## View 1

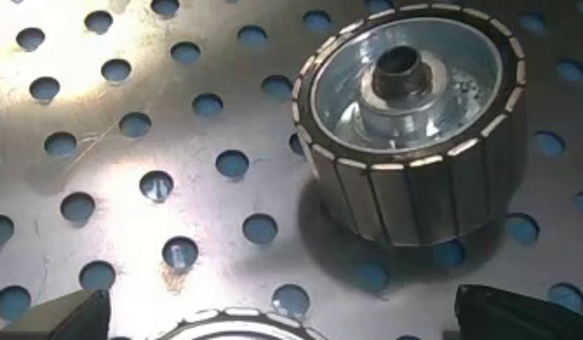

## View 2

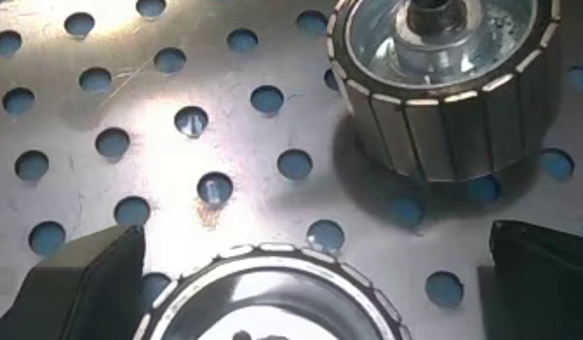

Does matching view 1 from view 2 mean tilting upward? yes
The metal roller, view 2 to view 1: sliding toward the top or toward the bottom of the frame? toward the bottom
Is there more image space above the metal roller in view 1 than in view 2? yes
